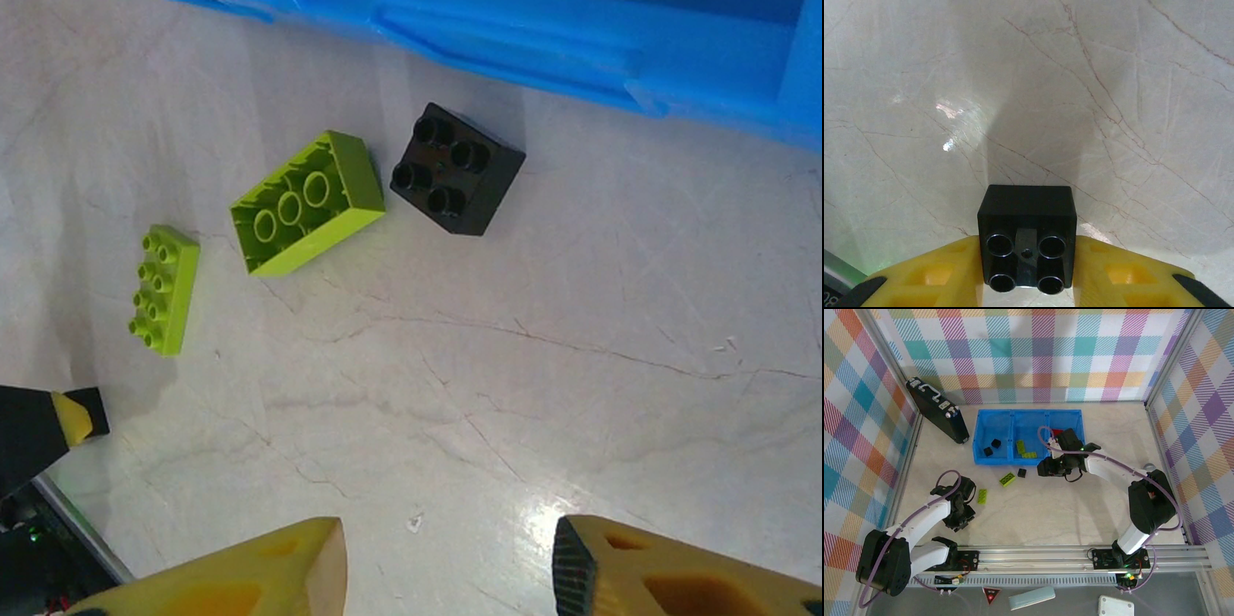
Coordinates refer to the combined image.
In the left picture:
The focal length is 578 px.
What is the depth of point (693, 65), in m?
0.108
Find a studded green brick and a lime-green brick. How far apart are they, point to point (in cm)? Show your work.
Studded green brick: pixel (165, 288), depth ≈ 29.1 cm
Lime-green brick: pixel (306, 202), depth ≈ 21.7 cm
Difference across the image ≈ 9.4 cm
Depth difference = 29.1 − 21.7 = 7.4 cm
Straight-line distance = √(difference across the image² + depth difference²) = √(9.4² + 7.4²) = 12.0 cm
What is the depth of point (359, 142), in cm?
22.0
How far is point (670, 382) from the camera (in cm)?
17.0
